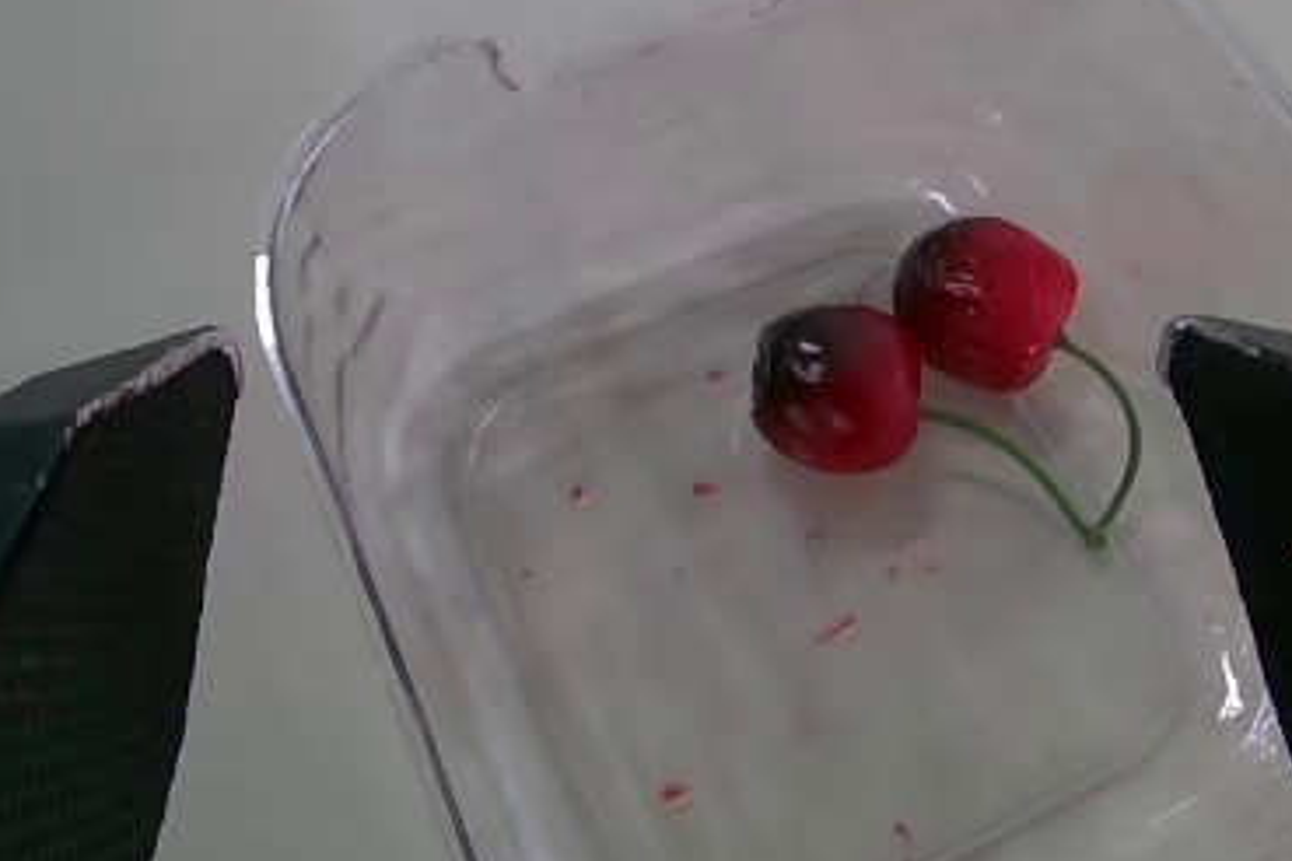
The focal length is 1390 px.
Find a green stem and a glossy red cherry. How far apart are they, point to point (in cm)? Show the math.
Green stem: at (968, 425), depth ≈ 25.1 cm
Glossy red cherry: at (835, 365), depth ≈ 23.7 cm
Gap in the image plane ≈ 2.9 cm
Depth gap = 25.1 − 23.7 = 1.4 cm
Total distance = √(gap in the image plane² + depth gap²) = √(2.9² + 1.4²) = 3.2 cm
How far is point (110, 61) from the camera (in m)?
0.295
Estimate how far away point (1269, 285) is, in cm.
26.3
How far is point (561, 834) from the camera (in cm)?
22.1
